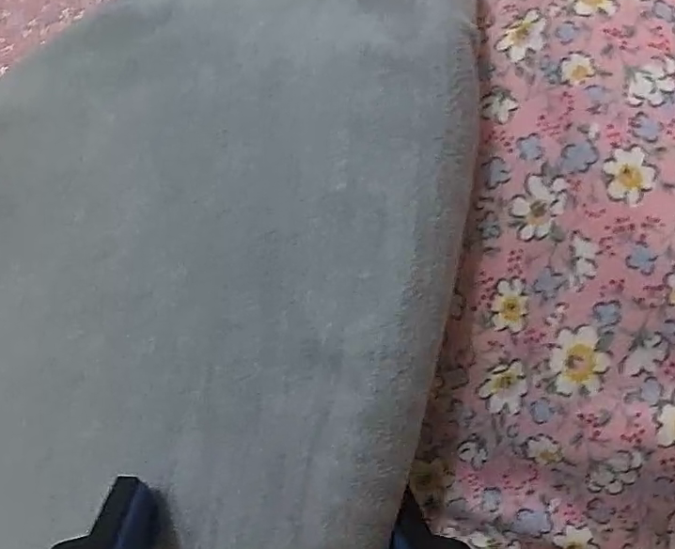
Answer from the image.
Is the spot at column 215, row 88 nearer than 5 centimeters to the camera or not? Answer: No
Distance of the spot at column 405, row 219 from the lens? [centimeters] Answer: ~10.4 centimeters
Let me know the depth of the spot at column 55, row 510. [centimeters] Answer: ~12.1 centimeters
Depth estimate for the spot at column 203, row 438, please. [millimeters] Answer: ~106 millimeters
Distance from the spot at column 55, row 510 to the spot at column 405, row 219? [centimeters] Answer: ~10.6 centimeters
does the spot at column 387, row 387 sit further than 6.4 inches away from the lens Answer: No
